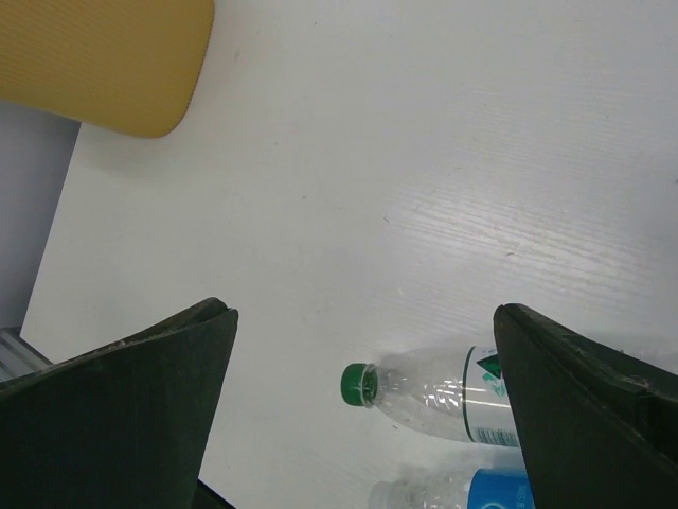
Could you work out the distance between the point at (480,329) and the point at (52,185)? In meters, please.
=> approximately 0.652 m
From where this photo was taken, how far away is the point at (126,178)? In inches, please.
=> approximately 23.2 in
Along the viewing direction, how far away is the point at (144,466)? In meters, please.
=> approximately 0.094 m
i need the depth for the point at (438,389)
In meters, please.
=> approximately 0.346 m
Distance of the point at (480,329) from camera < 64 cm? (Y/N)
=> Y
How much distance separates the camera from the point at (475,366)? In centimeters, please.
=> approximately 28.4 cm
